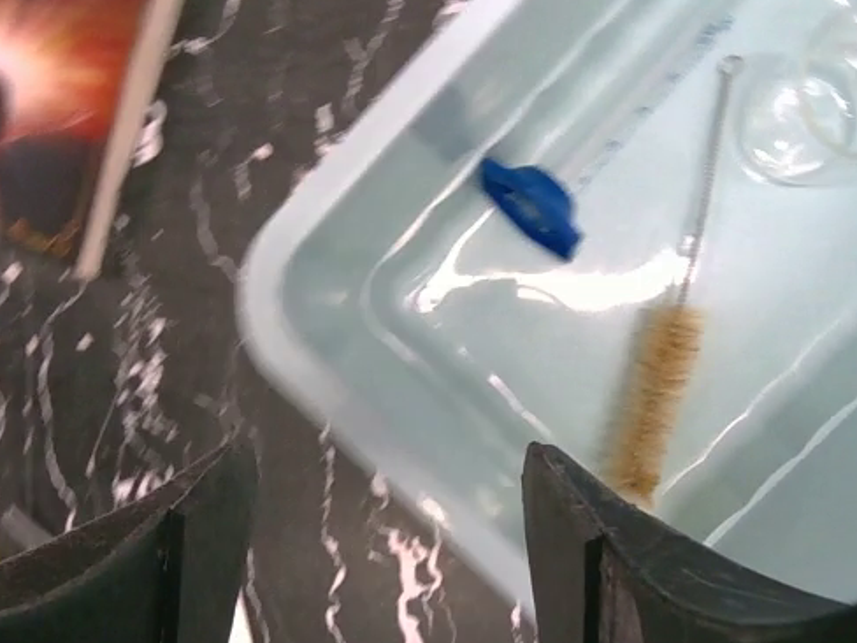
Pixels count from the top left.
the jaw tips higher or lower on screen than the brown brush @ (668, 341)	Lower.
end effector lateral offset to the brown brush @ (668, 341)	120 mm right.
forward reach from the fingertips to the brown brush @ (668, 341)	146 mm.
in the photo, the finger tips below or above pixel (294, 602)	Above.
